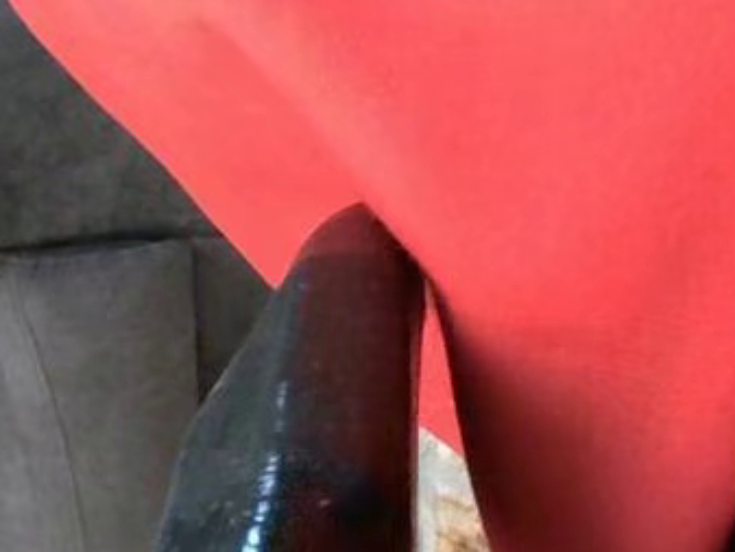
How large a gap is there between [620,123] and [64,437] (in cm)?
89.3

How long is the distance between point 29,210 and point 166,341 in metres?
0.179

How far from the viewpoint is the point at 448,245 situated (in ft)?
0.223

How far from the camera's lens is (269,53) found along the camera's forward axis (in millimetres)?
84

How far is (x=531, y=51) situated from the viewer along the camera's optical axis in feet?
0.209

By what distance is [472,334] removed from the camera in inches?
2.69

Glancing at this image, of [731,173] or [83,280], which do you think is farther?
[83,280]

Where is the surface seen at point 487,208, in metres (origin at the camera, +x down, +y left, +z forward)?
(-0.005, -0.009, 0.066)

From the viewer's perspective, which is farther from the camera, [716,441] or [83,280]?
[83,280]

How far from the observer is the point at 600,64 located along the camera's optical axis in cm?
6.0

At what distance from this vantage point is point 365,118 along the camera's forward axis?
0.238 ft

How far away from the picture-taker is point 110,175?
838 millimetres

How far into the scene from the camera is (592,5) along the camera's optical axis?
6.1 cm

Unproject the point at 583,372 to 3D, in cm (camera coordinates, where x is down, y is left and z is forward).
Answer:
(0.7, -1.5, 6.1)

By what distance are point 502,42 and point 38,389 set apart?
86.5 cm

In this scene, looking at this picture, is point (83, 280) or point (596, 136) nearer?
point (596, 136)

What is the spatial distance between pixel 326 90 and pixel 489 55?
0.017 m

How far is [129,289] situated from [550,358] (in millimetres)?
835

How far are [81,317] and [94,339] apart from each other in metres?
0.025

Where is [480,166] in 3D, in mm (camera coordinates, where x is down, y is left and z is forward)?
(-8, -9, 66)

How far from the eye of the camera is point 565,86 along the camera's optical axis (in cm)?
6.2
